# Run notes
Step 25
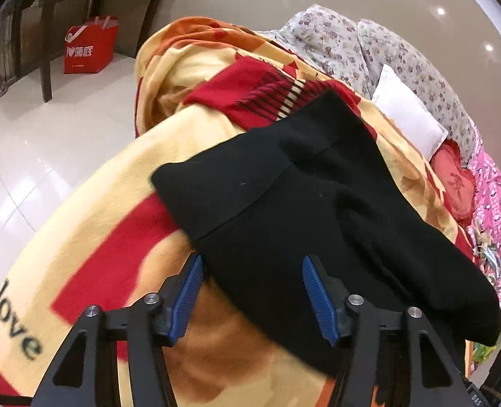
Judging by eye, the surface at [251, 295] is 12 cm from the camera.
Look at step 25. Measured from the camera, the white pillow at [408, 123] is 58 cm away.
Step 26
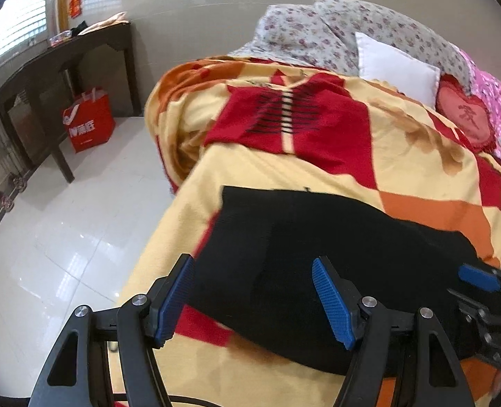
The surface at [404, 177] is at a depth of 24 cm.
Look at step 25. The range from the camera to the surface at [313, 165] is 20 cm.
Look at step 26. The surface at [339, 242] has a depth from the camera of 16 cm.
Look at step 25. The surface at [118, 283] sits 10 cm from the camera.
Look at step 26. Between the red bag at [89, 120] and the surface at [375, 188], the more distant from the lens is the red bag at [89, 120].
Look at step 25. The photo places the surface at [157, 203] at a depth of 14 cm.
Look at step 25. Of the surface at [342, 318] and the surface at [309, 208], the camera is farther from the surface at [309, 208].
